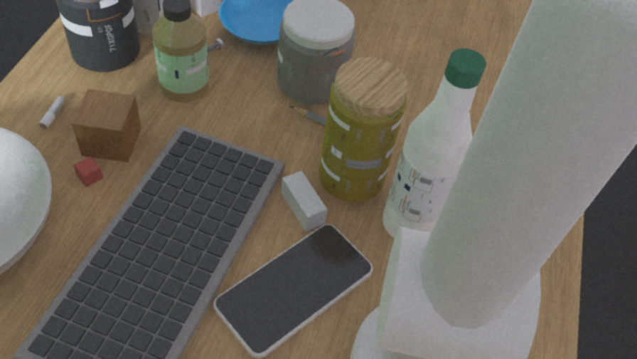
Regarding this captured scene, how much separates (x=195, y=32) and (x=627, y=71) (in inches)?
21.70

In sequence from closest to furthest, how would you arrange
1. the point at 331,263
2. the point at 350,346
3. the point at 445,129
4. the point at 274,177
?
the point at 445,129, the point at 350,346, the point at 331,263, the point at 274,177

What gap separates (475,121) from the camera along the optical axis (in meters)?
0.806

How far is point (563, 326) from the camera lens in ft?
2.112

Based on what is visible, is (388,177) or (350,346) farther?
(388,177)

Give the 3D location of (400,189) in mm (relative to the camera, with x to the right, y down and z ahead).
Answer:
(80, 9, 634)

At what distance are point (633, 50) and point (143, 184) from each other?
21.33 inches

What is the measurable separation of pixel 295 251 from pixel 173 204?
136 mm

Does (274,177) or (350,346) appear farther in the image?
(274,177)

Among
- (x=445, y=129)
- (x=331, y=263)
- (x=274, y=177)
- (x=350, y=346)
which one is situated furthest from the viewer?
(x=274, y=177)

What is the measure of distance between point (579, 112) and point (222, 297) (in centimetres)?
42.8

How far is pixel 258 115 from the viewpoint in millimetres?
779

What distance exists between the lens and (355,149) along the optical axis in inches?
25.12

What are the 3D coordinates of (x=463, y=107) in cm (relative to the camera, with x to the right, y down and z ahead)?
(12.2, -6.1, 54.5)

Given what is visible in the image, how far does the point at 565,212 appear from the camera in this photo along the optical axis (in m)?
0.326

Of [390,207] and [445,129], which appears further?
[390,207]

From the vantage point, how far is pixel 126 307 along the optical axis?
0.599 metres

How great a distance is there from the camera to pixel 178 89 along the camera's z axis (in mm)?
763

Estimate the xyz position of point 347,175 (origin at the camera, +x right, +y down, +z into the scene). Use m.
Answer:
(0.030, -0.004, 0.671)

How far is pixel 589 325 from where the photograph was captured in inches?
66.00

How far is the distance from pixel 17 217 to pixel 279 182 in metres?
0.271

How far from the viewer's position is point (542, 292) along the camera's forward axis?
66.6 cm

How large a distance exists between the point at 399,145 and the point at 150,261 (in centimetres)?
31.9
